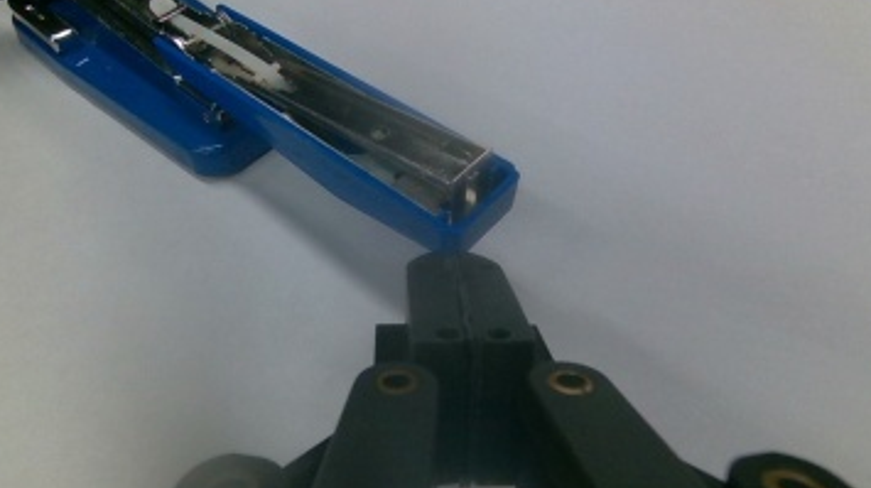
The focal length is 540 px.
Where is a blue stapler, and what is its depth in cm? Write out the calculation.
Pixel: (209, 84)
Opposite edges: (219, 174), (291, 43)
Size in pixels = sqrt((291 - 219)^2 + (174 - 43)^2) = 149 px
True size ≈ 4.5 cm
Depth = focal length * true size / size in pixels = 540 * 4.5 / 149 = 16.3 cm
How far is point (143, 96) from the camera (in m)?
0.173
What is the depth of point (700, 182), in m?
0.160
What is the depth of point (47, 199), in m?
0.163
